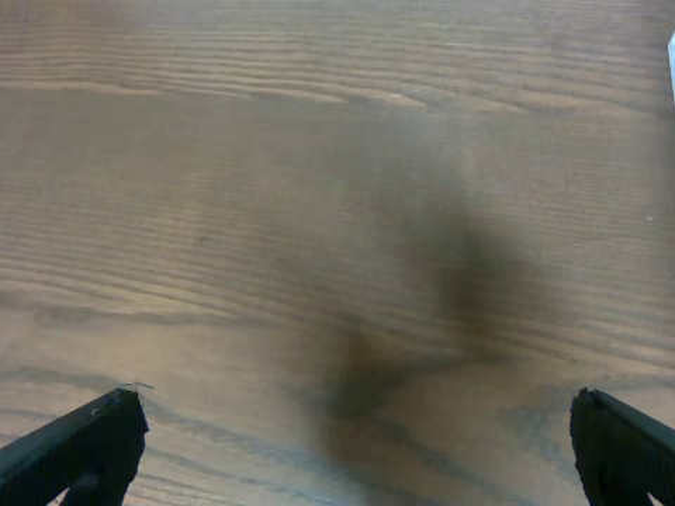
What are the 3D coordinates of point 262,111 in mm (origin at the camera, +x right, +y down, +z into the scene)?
(-59, -111, 361)

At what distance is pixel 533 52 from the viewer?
35.0 centimetres

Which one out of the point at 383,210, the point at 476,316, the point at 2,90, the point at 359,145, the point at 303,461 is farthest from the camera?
the point at 2,90

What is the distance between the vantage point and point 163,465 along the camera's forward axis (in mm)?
251

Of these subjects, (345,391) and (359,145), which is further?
(359,145)

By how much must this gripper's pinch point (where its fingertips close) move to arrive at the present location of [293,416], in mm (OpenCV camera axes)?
(-27, 57, 157)

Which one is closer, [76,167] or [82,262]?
[82,262]

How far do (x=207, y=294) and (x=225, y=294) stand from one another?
0.012 meters

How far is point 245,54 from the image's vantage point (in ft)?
1.295

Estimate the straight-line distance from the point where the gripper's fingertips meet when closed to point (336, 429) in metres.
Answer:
0.163

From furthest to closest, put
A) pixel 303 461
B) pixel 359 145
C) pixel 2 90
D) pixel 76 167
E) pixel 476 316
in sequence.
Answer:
pixel 2 90 > pixel 76 167 > pixel 359 145 > pixel 476 316 > pixel 303 461

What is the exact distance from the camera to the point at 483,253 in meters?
0.280

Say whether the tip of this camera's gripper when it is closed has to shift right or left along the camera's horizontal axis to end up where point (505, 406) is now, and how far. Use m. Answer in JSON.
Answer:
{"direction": "right", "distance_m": 0.087}

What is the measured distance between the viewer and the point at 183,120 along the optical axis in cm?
36.9

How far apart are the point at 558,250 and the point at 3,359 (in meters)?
0.355

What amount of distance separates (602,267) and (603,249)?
13mm

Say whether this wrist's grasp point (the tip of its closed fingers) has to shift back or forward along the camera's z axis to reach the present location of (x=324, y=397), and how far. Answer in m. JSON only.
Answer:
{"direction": "forward", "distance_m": 0.160}

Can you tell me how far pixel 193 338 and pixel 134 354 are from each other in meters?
0.038

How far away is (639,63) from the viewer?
33.0 centimetres

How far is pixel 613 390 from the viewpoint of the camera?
234 millimetres

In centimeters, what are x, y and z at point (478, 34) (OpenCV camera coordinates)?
(11.5, -17.8, 36.7)

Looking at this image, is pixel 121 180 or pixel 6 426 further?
pixel 121 180

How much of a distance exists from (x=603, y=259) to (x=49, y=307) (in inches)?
13.94

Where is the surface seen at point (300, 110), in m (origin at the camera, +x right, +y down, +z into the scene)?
(-0.029, -0.111, 0.356)

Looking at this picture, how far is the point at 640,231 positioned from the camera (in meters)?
0.271

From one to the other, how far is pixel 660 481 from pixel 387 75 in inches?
13.45

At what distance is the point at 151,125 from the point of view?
1.217 feet
